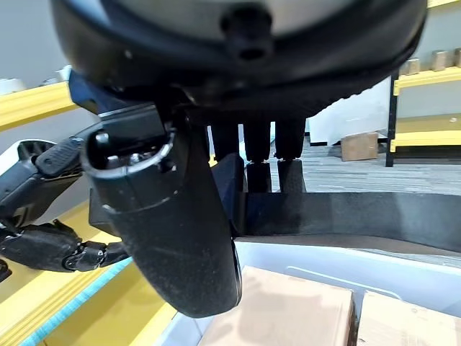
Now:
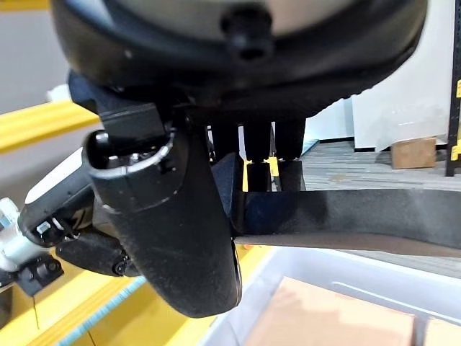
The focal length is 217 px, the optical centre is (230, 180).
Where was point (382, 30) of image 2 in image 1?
on the gripper
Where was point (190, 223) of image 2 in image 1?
on the gripper
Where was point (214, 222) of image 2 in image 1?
on the gripper
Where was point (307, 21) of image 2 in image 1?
on the gripper
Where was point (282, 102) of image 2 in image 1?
on the gripper
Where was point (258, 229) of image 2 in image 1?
on the gripper
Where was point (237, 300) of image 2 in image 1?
on the gripper
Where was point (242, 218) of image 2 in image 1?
on the gripper
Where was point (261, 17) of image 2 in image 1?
on the gripper
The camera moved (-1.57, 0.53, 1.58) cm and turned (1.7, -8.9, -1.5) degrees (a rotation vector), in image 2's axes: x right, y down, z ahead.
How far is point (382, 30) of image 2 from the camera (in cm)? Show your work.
Same point in image 1: it moves with the camera, so can't triangulate
Depth by eye ~ 4.8 cm
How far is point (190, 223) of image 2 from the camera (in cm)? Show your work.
Same point in image 1: it moves with the camera, so can't triangulate
Depth by eye ~ 7.1 cm
